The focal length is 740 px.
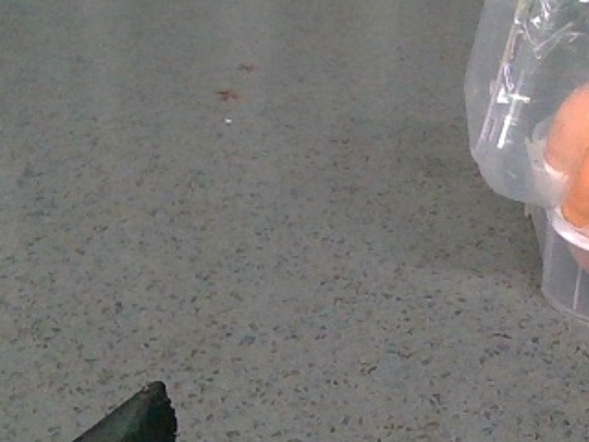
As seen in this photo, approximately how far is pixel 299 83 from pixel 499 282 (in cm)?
23.4

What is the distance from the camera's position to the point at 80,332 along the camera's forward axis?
0.255 meters

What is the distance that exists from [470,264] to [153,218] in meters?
0.134

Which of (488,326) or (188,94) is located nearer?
(488,326)

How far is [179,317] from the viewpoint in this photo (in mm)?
259

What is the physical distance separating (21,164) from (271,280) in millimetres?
160

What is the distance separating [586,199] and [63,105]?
0.306m

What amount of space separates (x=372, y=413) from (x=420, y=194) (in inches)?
5.57

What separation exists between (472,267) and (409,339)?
0.169 feet

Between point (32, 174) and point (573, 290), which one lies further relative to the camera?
point (32, 174)

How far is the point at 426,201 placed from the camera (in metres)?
0.326

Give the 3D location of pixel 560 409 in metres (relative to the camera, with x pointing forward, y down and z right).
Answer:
(0.209, 0.057, 0.079)

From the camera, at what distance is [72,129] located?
40.6 centimetres

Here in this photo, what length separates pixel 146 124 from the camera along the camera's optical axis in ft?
1.344

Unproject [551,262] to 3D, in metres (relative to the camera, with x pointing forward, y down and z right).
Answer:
(0.247, 0.014, 0.090)

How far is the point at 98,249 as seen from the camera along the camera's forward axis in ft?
0.986

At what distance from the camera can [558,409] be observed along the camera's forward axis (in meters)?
0.209

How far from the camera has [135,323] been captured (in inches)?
10.18

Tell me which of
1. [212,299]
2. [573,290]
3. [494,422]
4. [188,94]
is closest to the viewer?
[494,422]

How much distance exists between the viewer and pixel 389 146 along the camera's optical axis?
380 millimetres

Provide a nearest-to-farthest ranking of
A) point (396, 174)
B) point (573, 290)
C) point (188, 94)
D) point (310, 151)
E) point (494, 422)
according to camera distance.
point (494, 422) < point (573, 290) < point (396, 174) < point (310, 151) < point (188, 94)

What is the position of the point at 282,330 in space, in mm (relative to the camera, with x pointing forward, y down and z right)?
(250, 37, -4)

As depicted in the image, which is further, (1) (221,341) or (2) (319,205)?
(2) (319,205)
